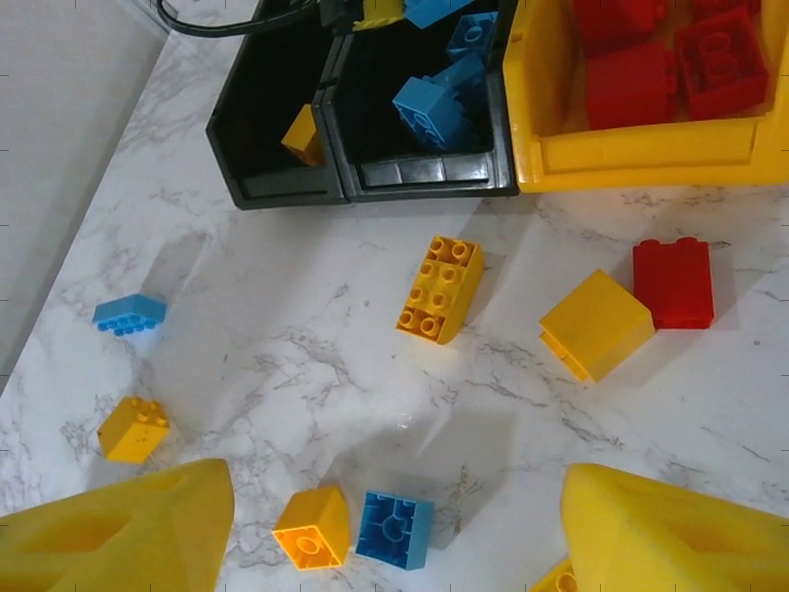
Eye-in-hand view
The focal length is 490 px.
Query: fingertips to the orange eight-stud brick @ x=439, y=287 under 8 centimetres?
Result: Nope.
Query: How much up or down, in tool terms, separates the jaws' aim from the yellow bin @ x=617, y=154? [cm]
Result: Up 3.8 centimetres.
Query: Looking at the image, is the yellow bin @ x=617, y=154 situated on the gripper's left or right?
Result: Right.
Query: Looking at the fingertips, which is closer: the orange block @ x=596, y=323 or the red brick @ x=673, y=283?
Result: The orange block.
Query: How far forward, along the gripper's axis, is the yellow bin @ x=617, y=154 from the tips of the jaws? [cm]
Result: 17.5 centimetres.
